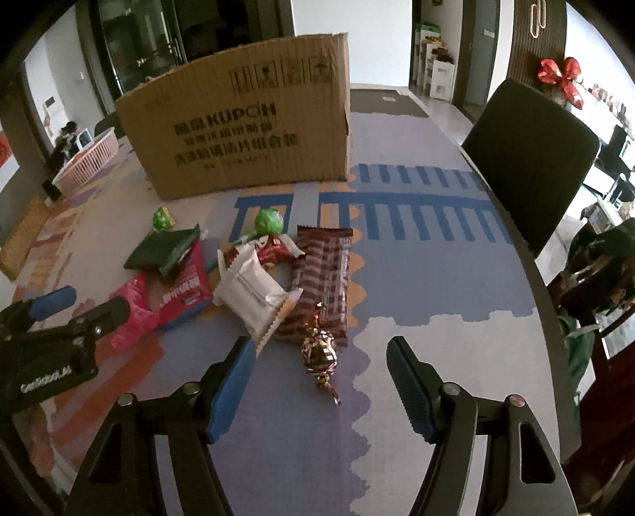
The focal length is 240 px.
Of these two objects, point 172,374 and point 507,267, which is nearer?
point 172,374

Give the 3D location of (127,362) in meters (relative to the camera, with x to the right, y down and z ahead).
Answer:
(-0.166, 0.076, 0.150)

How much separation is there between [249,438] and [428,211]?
9.34 inches

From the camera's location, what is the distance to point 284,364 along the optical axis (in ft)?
0.49

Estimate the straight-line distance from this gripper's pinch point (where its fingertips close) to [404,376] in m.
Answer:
0.05

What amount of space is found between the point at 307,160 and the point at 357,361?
184 mm

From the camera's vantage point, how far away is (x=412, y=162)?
0.860 feet

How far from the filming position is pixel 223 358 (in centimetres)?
15.2

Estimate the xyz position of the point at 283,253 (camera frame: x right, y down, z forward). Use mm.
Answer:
(-27, -14, 177)

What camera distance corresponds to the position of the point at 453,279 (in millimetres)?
173

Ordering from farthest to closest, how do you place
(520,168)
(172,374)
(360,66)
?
(360,66)
(520,168)
(172,374)

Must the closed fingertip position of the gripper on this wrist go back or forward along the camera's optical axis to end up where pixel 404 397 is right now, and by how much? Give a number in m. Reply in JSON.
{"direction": "back", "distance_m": 0.042}

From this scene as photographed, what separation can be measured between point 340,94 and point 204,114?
121 mm

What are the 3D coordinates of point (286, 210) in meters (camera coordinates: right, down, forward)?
(-0.033, -0.059, 0.225)

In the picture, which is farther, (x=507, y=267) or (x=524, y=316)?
(x=507, y=267)

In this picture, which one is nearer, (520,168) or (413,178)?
(413,178)

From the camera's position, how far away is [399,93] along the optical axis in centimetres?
44.7

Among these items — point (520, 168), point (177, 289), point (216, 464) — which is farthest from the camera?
point (520, 168)

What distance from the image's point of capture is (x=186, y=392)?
68 millimetres

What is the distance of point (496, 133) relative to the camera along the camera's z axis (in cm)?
45.9

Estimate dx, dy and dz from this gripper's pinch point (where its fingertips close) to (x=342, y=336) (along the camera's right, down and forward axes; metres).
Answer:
(0.013, 0.004, 0.022)

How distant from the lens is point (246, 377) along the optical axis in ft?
0.32

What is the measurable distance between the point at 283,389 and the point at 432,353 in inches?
3.92

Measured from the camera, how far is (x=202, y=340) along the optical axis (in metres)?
0.16

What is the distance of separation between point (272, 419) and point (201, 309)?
0.10m

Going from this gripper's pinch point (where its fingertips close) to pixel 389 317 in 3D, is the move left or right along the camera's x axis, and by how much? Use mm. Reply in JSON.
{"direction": "right", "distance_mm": 45}

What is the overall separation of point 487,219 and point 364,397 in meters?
0.21
